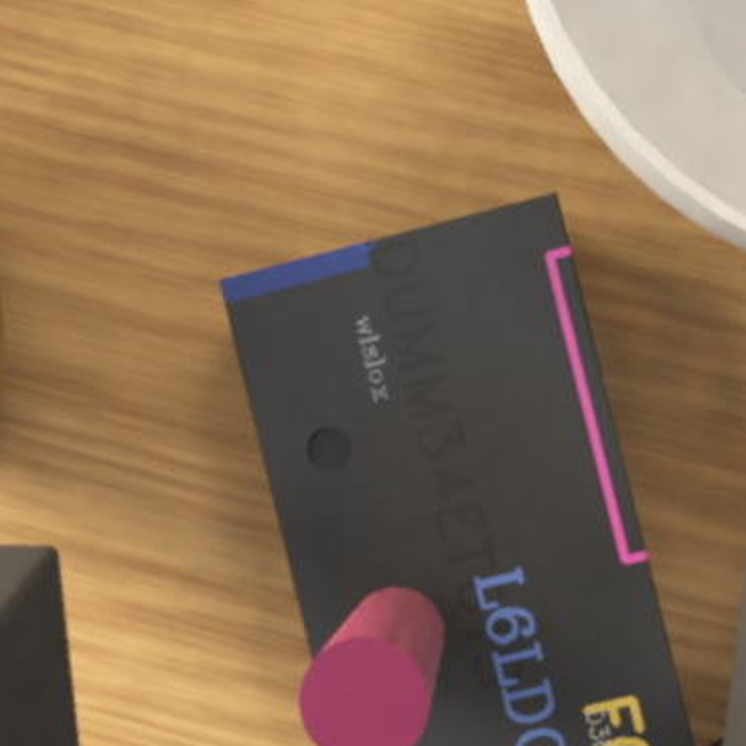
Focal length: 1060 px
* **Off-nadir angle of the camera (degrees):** 8
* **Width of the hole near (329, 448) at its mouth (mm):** 8
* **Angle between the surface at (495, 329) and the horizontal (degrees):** 0
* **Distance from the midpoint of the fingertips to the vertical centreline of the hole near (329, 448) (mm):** 28
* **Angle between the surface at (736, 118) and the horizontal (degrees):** 29
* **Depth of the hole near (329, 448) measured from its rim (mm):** 3
